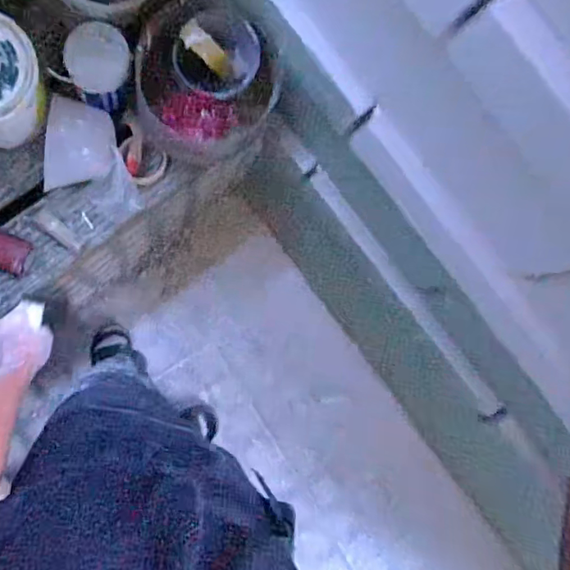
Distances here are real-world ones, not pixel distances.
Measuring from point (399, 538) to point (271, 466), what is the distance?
41.4cm

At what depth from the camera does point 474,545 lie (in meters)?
1.45

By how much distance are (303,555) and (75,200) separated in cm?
114.8

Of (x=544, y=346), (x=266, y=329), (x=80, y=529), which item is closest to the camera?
(x=80, y=529)

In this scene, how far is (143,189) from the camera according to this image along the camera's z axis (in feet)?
3.04

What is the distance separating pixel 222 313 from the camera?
1459 millimetres

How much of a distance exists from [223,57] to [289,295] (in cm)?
76.9

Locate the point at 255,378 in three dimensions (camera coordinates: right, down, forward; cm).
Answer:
(-9.9, 26.6, 146.8)

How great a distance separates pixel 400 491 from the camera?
154.9cm

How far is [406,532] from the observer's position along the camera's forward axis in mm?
1538

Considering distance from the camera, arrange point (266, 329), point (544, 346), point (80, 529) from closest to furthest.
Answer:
point (80, 529)
point (544, 346)
point (266, 329)

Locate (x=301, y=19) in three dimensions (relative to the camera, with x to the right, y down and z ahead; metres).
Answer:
(0.017, -0.401, 0.779)

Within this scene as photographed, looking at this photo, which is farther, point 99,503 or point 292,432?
point 292,432

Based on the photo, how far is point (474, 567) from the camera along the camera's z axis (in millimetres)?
1456

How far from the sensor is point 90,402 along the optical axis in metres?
0.65

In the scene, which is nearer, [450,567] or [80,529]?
[80,529]

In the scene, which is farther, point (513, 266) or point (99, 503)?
point (513, 266)

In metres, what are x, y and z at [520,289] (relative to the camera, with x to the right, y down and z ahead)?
(0.325, 0.006, 0.815)

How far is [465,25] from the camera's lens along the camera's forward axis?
56.8 cm

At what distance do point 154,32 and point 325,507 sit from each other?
1.30 metres

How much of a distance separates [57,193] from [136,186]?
15.2cm

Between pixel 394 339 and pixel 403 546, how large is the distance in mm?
589

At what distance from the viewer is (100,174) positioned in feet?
2.92
